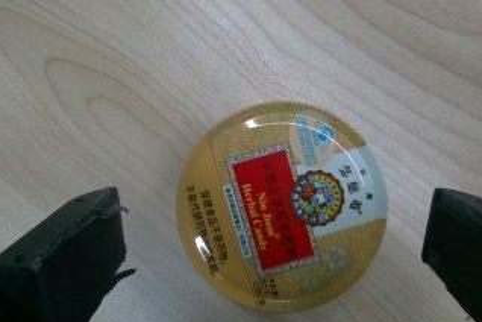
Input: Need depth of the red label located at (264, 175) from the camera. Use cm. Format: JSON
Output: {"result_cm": 10.6}
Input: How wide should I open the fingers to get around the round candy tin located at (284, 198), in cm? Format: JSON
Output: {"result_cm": 6.8}
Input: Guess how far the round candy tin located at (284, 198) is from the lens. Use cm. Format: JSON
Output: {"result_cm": 10.6}
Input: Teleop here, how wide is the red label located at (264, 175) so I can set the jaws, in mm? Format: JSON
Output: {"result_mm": 14}
